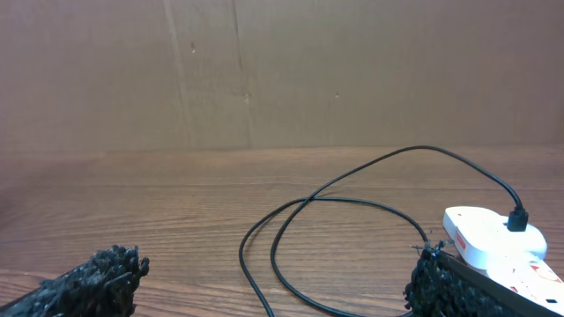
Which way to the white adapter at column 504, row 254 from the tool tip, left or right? right
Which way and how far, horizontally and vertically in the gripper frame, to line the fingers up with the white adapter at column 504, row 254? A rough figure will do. right by 21cm, down by 12cm
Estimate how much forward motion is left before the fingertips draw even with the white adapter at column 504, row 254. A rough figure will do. 13cm
